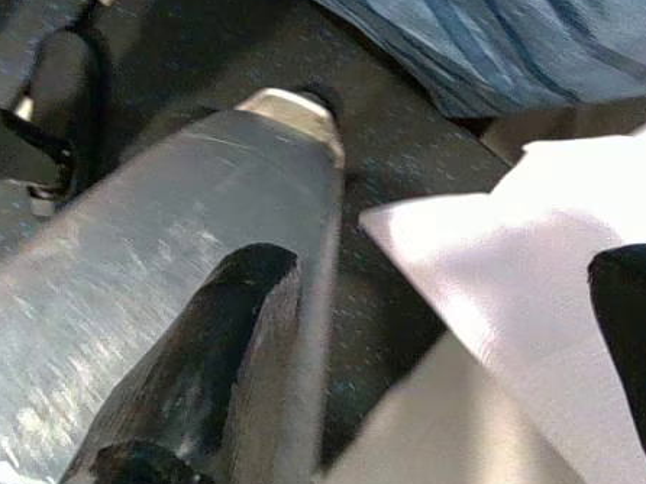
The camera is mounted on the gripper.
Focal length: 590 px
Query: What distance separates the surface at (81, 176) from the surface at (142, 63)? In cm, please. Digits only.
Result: 12.3
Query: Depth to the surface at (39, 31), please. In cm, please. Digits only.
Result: 55.9
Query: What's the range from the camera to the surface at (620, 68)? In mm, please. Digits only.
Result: 220
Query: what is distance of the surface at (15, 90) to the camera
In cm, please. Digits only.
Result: 57.3
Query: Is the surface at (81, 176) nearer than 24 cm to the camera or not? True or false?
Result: false
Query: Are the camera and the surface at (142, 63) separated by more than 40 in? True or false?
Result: false
